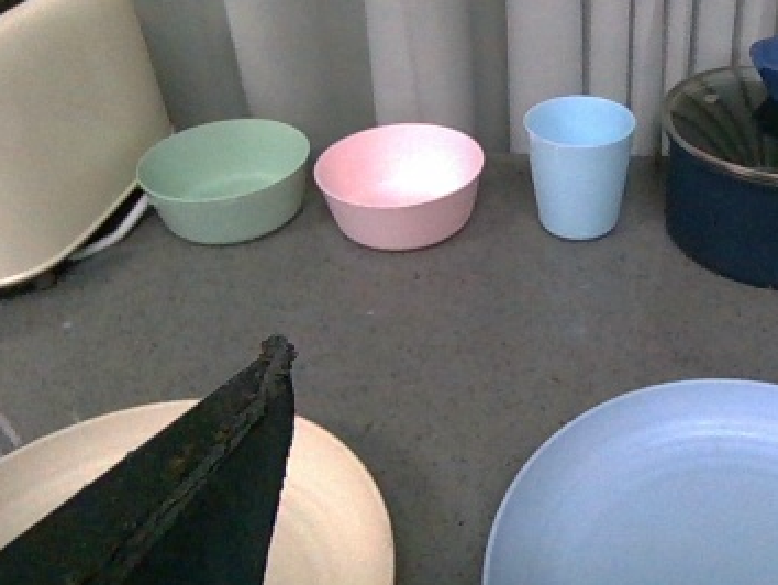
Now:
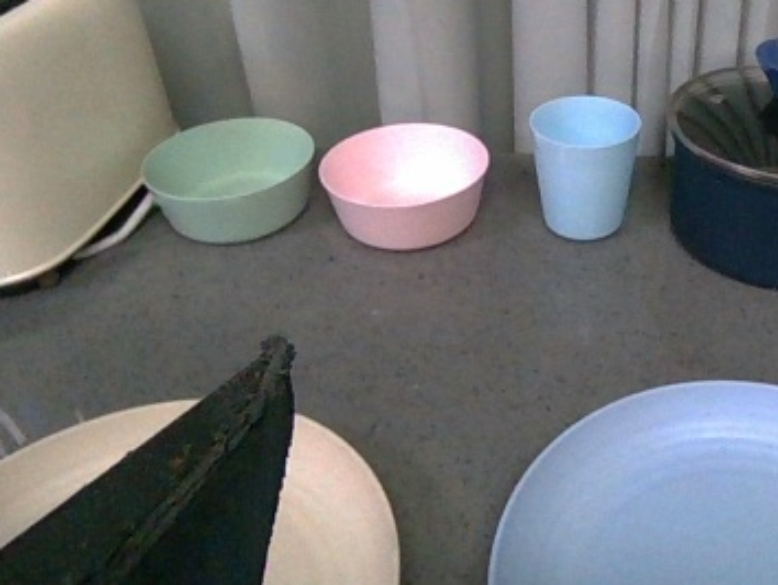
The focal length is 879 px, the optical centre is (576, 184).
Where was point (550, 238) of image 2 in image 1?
[545, 237]
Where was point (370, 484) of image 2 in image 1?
[365, 484]
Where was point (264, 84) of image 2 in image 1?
[259, 85]
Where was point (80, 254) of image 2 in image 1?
[75, 255]
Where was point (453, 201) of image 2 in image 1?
[448, 201]
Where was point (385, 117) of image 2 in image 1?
[380, 118]
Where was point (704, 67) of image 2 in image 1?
[698, 66]
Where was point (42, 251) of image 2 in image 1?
[38, 253]
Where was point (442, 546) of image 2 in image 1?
[438, 545]
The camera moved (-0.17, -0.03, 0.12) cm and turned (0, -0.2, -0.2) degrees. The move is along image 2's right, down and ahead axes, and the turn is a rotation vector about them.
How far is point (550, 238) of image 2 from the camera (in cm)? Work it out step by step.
In image 1: (545, 237)
Lens distortion: small
Corrected for the turn = (545, 237) rotated by (0, 0.2, 0.2) degrees = (548, 237)
Shift in x = 548 − 550 = -2 px, too small to triangulate
Depth by eye ≈ 62.1 cm
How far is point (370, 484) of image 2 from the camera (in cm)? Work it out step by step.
In image 1: (365, 484)
Lens distortion: small
Corrected for the turn = (365, 484) rotated by (0, 0.2, 0.2) degrees = (367, 483)
Shift in x = 367 − 370 = -3 px, too small to triangulate
Depth by eye ≈ 38.9 cm
